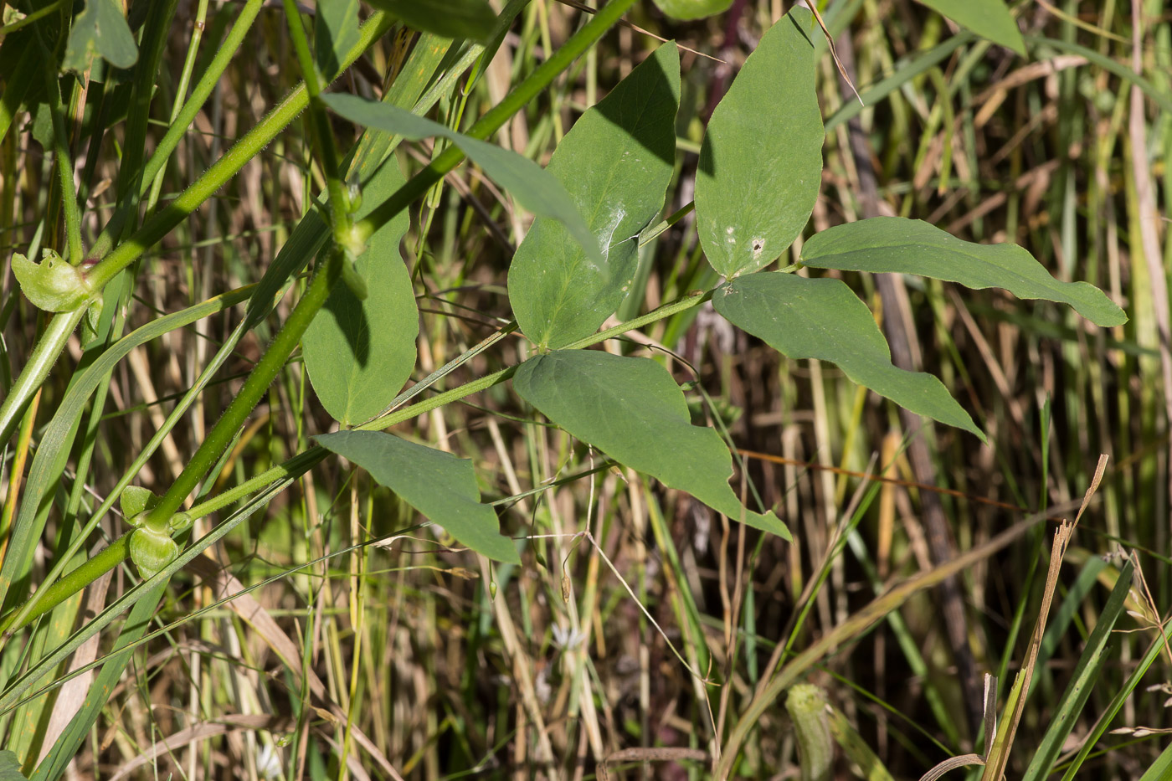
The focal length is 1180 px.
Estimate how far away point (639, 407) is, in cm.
16.6
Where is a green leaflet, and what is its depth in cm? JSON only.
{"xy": [952, 262], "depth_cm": 18.0}
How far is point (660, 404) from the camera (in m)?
0.17
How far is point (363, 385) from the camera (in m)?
0.19
